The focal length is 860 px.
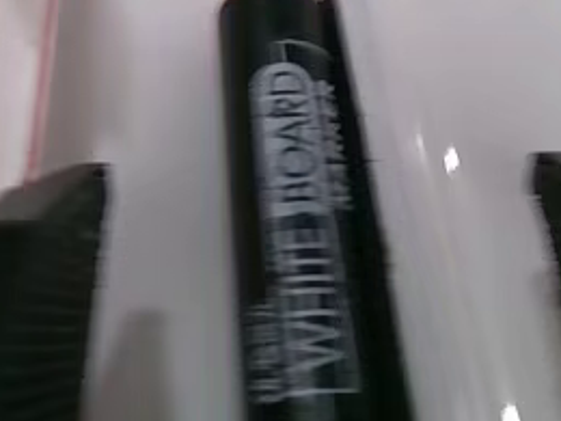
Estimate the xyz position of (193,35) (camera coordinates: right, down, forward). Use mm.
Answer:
(-16, -32, 155)

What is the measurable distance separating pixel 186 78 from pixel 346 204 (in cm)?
4.4

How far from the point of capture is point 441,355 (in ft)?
0.378

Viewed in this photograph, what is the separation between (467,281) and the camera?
4.64 inches

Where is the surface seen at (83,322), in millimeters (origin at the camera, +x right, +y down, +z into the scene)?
(-21, 12, 93)

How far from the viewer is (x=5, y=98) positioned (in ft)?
0.443

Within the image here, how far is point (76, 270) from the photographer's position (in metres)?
0.092

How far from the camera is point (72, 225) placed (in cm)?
8.9

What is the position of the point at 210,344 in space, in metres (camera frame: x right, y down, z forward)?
(-0.010, 0.019, 0.128)

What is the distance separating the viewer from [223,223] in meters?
0.140

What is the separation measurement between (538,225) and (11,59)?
87mm

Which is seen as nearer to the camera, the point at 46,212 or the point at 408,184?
the point at 46,212

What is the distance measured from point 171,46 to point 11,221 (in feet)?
0.263

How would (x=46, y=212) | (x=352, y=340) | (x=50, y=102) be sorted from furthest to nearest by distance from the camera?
(x=50, y=102) → (x=352, y=340) → (x=46, y=212)

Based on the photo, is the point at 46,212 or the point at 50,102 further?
the point at 50,102

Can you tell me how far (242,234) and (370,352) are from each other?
0.082ft

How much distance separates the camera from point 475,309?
0.379ft

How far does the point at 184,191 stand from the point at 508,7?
6.0 cm

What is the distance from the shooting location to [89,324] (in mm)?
96

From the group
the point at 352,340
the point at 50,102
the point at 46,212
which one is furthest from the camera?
the point at 50,102

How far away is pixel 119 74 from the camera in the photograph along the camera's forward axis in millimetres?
145

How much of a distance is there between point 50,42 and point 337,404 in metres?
0.079
